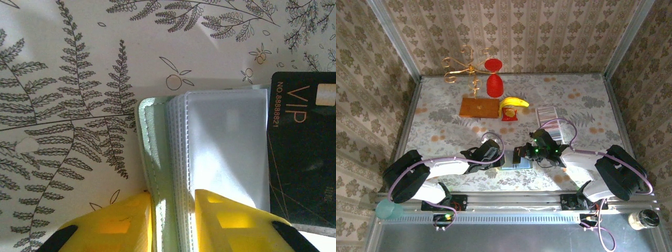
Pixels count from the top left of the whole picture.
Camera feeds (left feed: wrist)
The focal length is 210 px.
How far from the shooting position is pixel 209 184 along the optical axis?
10.3 cm

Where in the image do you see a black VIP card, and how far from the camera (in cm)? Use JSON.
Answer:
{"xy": [304, 158], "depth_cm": 10.7}

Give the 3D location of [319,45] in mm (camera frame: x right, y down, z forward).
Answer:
(115, -62, 155)

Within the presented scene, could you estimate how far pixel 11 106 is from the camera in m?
0.07

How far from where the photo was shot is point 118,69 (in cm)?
9.0

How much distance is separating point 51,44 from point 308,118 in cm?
12.2

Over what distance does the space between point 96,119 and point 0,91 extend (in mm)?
34

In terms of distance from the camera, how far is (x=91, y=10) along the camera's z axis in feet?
0.28

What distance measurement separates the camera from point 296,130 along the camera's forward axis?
0.350 feet

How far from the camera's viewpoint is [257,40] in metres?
0.13

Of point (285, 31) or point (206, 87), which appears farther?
point (285, 31)

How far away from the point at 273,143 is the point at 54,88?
11.1 centimetres

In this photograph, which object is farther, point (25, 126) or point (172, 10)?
point (172, 10)

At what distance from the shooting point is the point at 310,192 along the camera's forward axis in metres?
0.11

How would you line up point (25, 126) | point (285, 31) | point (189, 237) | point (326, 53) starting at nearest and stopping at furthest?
point (25, 126) < point (189, 237) < point (285, 31) < point (326, 53)

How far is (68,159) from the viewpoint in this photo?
8.3cm

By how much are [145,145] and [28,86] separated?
0.05 meters

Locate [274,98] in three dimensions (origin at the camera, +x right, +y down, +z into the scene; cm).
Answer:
(5.7, -1.5, 11.1)
